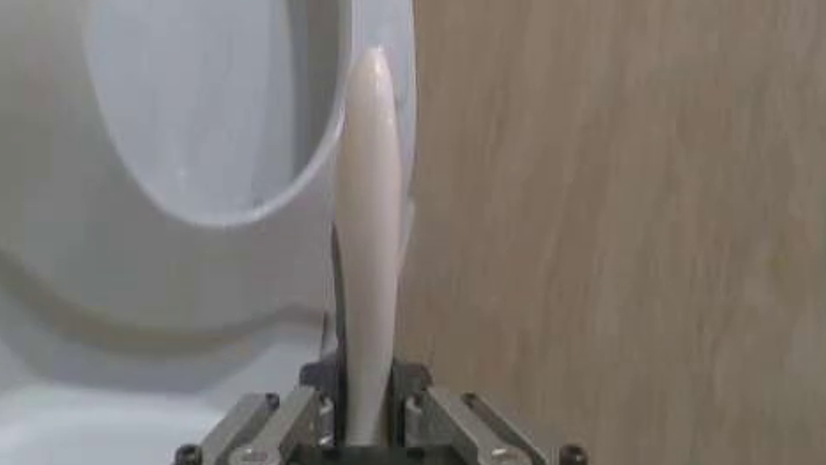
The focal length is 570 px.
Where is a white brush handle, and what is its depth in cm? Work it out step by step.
Pixel: (368, 175)
Edge pixels: (340, 246), (398, 246)
Apparent size = 398 − 340 = 58 px
Physical size ≈ 1.8 cm
Depth = focal length × physical size ÷ apparent size = 570 × 1.8 ÷ 58 = 17.7 cm
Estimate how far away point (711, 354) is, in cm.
57.0
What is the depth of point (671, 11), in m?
0.663
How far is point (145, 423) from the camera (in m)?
0.401
